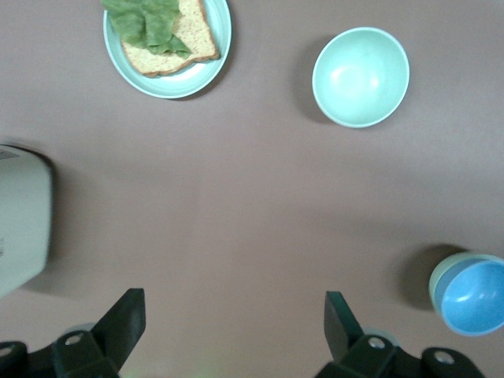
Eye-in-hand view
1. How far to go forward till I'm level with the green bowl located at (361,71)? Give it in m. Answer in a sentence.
The axial distance from the jaws to the green bowl located at (361,71) is 0.327 m.
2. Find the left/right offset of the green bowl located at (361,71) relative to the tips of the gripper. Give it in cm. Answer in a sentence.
The lateral move that lines the hand up with the green bowl located at (361,71) is 17.5 cm to the right.
